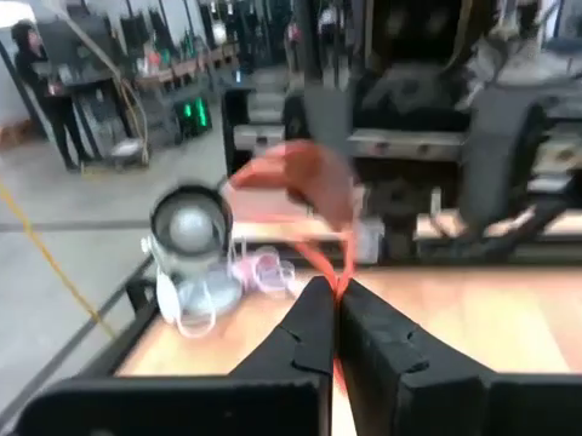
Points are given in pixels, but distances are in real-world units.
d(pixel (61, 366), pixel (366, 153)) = 2.09 m.
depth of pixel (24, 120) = 5.43 m.
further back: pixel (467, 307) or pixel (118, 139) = Pixel (118, 139).
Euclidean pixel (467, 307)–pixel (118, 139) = 4.88 m.
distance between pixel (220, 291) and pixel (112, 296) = 1.93 m.
